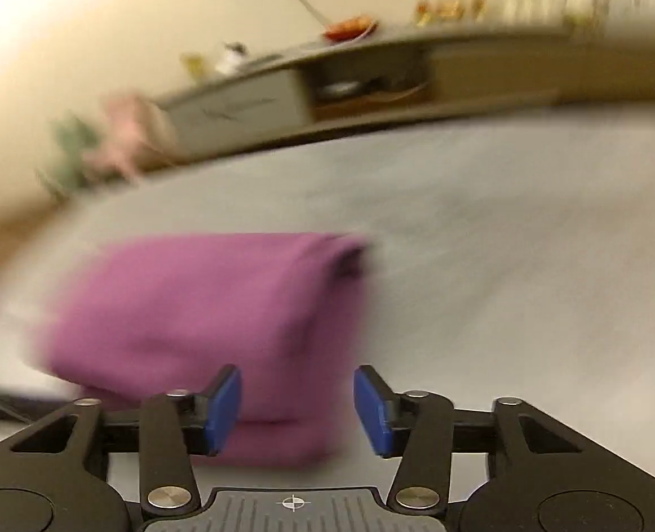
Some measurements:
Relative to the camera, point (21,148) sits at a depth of 8 ft.
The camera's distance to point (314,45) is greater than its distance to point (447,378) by 4 ft.
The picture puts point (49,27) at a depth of 6 ft.
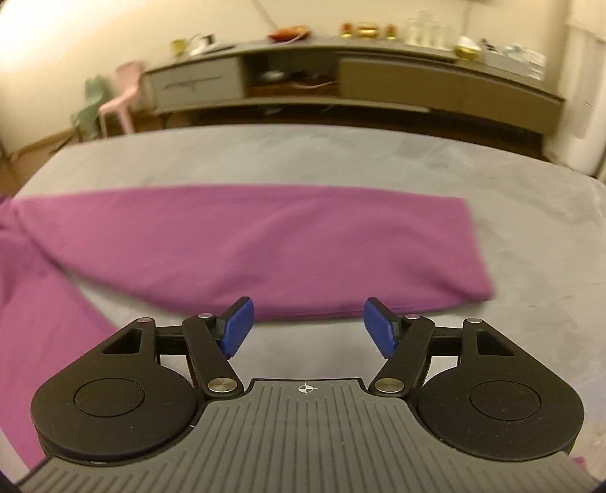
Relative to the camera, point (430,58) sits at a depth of 3 ft.
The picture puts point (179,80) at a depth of 4 ft.
